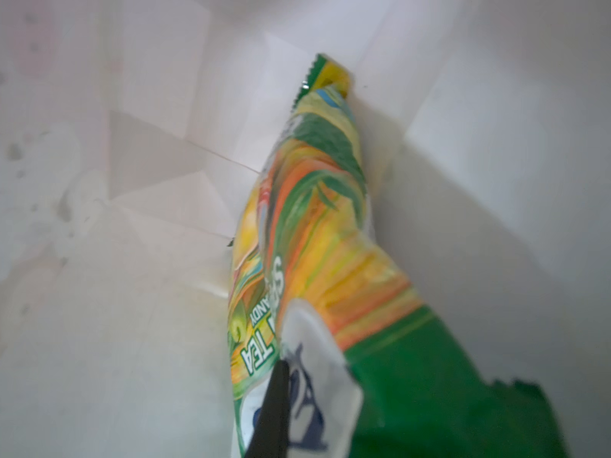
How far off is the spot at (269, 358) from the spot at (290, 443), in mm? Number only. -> 49
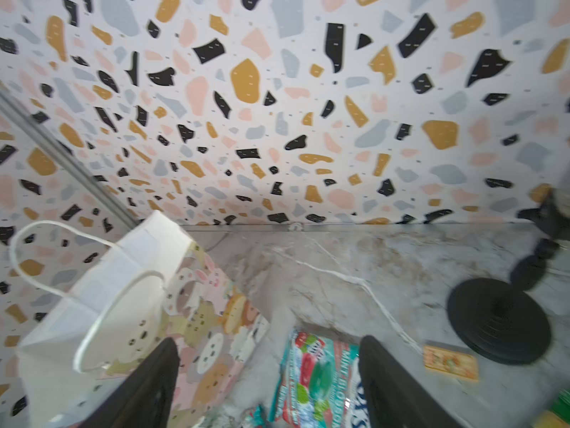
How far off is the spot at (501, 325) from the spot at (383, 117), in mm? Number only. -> 325
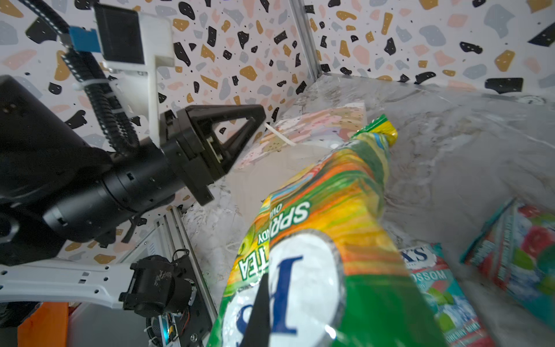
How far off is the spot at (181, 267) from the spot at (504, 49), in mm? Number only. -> 837
